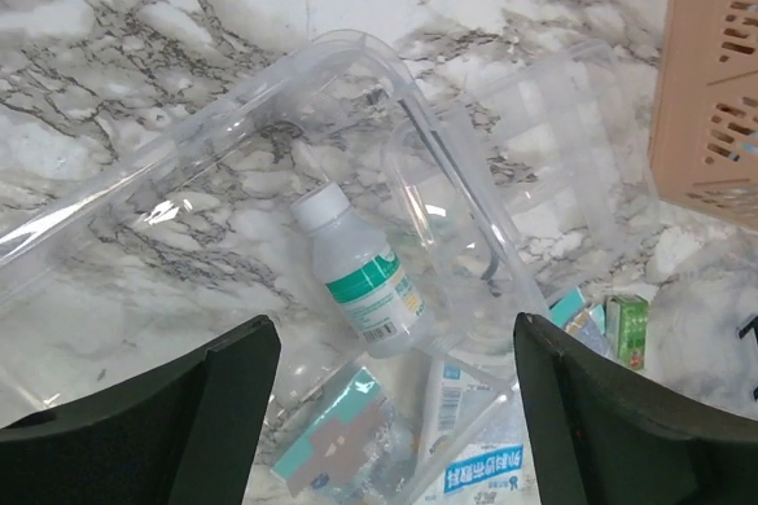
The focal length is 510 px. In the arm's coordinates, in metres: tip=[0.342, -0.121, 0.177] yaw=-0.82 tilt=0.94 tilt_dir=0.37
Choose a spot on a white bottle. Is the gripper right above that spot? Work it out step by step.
White bottle: pixel (355, 262)
Where the gripper would land: (276, 288)
Gap right in the picture ~ 0.033 m
Gap up in the picture ~ 0.015 m
Picture right, in the arm's axes = (cos(yaw), sin(yaw)) = (cos(-0.82), sin(-0.82)) = (0.682, -0.731)
Picture up, in the arm's axes = (-sin(yaw), cos(yaw)) = (0.731, 0.682)
Move = gap right * picture right + gap up * picture up = 0.033 * (0.682, -0.731) + 0.015 * (0.731, 0.682) = (0.033, -0.014) m
New position = tip + move = (0.342, -0.121) + (0.033, -0.014) = (0.375, -0.135) m
Length of the move = sqrt(0.033**2 + (-0.014)**2) = 0.036 m
Lined up (within 0.02 m)? 0.036 >= 0.02, so no
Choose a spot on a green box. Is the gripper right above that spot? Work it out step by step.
Green box: pixel (626, 310)
Where the gripper would land: (276, 288)
Gap right in the picture ~ 0.268 m
Gap up in the picture ~ -0.027 m
Picture right, in the arm's axes = (cos(yaw), sin(yaw)) = (cos(-0.82), sin(-0.82)) = (0.682, -0.731)
Picture up, in the arm's axes = (-sin(yaw), cos(yaw)) = (0.731, 0.682)
Move = gap right * picture right + gap up * picture up = 0.268 * (0.682, -0.731) + (-0.027) * (0.731, 0.682) = (0.163, -0.214) m
New position = tip + move = (0.342, -0.121) + (0.163, -0.214) = (0.505, -0.335) m
Length of the move = sqrt(0.163**2 + (-0.214)**2) = 0.269 m
Lined up (within 0.02 m)? 0.269 >= 0.02, so no
